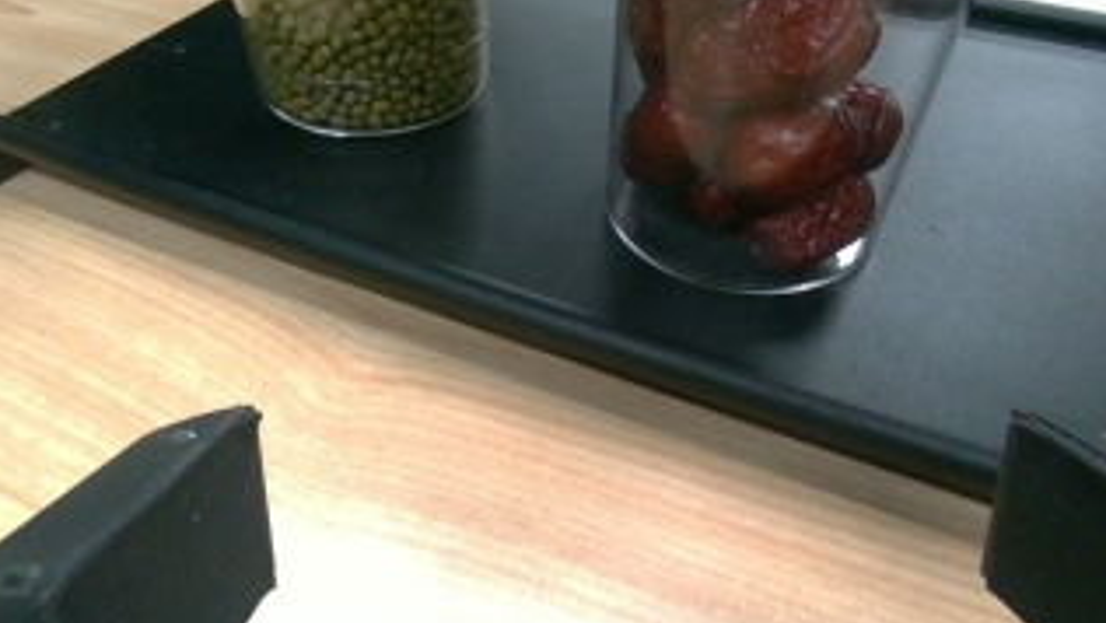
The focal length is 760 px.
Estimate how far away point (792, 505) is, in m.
0.137
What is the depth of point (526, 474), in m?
0.141
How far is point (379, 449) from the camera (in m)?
0.144
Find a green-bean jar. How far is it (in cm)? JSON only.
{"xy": [365, 29], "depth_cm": 17.8}
